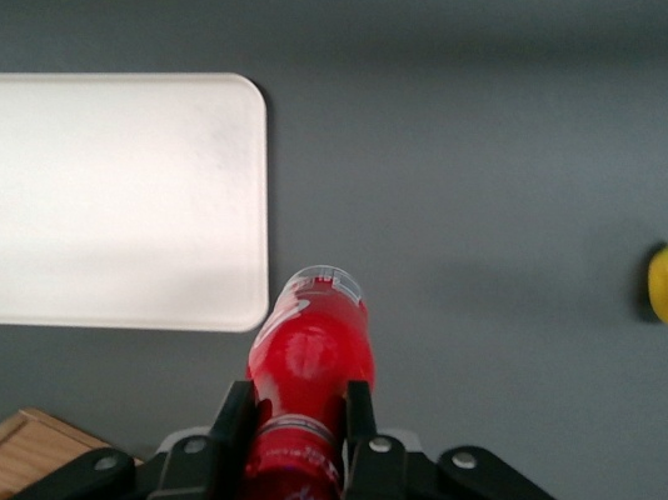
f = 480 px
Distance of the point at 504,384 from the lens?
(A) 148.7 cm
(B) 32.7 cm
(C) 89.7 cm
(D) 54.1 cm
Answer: D
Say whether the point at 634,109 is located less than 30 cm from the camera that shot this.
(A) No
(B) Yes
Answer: A
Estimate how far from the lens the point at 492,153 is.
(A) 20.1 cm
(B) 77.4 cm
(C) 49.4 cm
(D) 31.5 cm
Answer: C
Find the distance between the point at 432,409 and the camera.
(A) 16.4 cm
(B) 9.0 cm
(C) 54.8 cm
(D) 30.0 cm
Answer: C
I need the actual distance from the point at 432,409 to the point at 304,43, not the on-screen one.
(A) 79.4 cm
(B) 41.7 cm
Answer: B
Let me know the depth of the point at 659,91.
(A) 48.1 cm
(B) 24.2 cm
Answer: A
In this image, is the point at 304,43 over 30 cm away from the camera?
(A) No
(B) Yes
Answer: B
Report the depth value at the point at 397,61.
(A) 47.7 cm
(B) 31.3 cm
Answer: A
